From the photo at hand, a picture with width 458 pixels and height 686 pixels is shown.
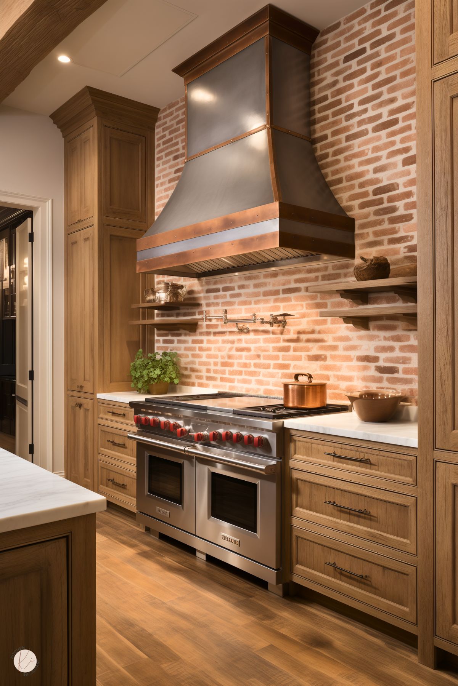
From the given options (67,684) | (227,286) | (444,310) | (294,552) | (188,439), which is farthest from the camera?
(227,286)

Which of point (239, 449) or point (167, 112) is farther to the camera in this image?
point (167, 112)

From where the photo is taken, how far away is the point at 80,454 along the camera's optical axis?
457 cm

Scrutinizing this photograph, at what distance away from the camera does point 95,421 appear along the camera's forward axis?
4.34 metres

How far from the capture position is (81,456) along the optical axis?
4562 mm

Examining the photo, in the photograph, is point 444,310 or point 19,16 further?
point 19,16

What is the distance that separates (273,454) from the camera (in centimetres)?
270

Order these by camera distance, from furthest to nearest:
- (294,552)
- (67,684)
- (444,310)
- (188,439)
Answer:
1. (188,439)
2. (294,552)
3. (444,310)
4. (67,684)

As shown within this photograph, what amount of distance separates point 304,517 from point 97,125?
11.5ft

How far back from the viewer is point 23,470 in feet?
5.06

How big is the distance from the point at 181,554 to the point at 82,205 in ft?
9.73

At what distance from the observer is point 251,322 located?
374cm

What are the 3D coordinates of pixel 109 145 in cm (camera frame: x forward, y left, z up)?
(449, 100, 165)

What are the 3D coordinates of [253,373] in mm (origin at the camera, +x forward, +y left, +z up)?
(3789, -172, -215)

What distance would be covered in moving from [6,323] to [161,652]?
20.3 ft

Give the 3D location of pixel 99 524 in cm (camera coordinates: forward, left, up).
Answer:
(384, 92, -129)

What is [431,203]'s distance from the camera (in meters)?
2.12

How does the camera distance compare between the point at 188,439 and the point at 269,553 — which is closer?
the point at 269,553

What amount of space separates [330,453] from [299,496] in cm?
31

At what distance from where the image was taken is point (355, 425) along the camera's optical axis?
251 cm

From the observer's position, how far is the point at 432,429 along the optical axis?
210cm

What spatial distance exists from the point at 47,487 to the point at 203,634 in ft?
4.53

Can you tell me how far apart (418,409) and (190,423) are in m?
1.48
